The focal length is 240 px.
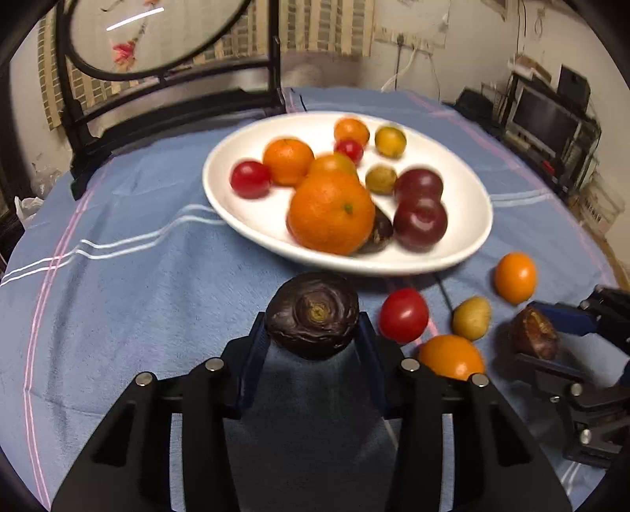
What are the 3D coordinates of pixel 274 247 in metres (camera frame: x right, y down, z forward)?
(-0.018, -0.006, 0.120)

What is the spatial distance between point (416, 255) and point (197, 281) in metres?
0.147

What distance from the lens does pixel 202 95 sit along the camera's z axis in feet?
0.902

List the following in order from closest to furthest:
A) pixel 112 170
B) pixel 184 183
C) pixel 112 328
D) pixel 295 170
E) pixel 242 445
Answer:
pixel 242 445, pixel 112 328, pixel 295 170, pixel 184 183, pixel 112 170

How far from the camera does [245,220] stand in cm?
16.5

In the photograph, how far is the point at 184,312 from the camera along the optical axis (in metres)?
0.129

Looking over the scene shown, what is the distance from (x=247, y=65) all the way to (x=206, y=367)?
37.5 cm

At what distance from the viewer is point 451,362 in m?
0.091

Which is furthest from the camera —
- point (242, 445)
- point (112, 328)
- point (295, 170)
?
point (295, 170)

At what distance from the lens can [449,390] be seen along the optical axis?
66 mm

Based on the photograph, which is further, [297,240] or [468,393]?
[297,240]

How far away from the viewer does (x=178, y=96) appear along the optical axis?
2.344ft

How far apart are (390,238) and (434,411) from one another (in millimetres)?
114

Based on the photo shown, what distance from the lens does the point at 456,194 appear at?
8.02 inches

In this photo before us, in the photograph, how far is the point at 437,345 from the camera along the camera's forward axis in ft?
0.332

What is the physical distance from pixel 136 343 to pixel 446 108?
70.8 cm

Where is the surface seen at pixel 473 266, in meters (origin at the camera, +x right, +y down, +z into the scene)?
(0.128, 0.006, 0.162)

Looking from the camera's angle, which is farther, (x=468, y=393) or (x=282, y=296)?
(x=282, y=296)

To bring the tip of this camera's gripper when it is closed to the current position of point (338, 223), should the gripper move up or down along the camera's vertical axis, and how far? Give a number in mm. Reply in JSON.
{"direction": "up", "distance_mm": 51}

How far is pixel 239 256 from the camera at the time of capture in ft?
0.522

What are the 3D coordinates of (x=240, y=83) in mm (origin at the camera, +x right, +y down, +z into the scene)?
(-294, -727, 780)

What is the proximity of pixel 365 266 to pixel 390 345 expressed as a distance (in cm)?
4.0

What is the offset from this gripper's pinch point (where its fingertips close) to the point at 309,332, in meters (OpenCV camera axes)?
(-0.001, -0.002, -0.025)

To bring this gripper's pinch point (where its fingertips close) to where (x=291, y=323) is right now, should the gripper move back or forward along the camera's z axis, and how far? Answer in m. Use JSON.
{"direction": "back", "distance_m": 0.024}

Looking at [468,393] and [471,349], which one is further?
[471,349]

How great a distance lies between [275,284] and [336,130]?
19.5 cm

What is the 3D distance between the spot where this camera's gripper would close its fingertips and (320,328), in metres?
0.024
